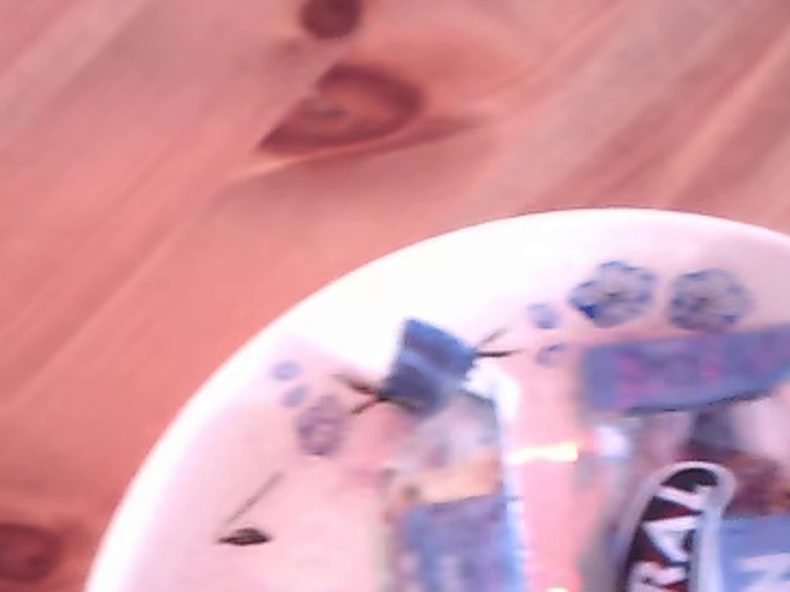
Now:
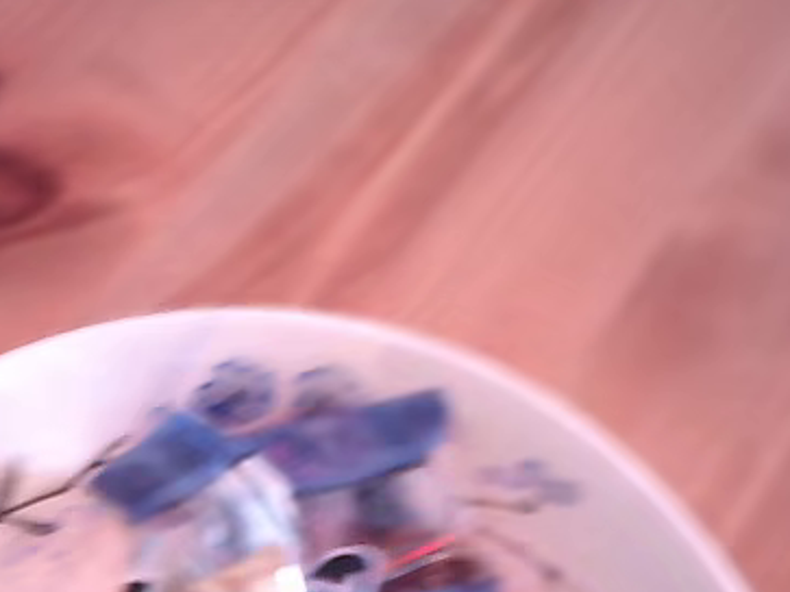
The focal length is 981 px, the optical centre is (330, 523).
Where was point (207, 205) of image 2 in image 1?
[564, 119]
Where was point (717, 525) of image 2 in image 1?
out of view
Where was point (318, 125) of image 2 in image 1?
[674, 42]
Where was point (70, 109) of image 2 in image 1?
[437, 27]
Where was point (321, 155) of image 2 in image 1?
[676, 72]
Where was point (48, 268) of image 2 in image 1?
[414, 176]
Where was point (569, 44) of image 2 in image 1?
out of view
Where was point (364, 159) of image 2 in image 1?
[719, 77]
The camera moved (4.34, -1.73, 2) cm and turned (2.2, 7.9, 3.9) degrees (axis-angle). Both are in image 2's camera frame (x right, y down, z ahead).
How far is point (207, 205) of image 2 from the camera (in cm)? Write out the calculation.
Same point in image 1: (564, 119)
Lens distortion: small
Corrected for the turn = (564, 119) rotated by (-2.2, -7.9, -3.9) degrees = (397, 160)
Shift in x = 397 − 207 = 190 px
Pixels from centre = 397 − 330 = 67 px
Depth = (focal length × move right − pixels from centre × move ahead) / shift = (981 × 4.34 − 67 × 2) / 190 = (4257.54 − 134) / 190 = 4123.54 / 190 = 21.7 cm
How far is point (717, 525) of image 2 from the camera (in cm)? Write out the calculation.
Same point in image 1: out of view, so can't triangulate
Depth ≈ 21.2 cm
